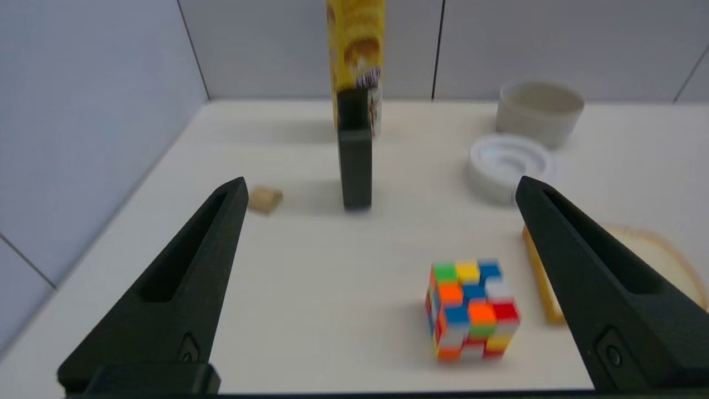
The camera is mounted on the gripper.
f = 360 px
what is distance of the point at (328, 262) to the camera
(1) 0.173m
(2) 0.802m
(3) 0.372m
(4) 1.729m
(3) 0.372m
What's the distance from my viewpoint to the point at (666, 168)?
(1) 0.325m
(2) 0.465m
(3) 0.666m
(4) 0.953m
(2) 0.465m
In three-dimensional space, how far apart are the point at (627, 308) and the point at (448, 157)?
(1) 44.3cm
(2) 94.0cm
(1) 44.3cm
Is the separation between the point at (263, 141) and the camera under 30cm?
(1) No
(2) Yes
(1) No
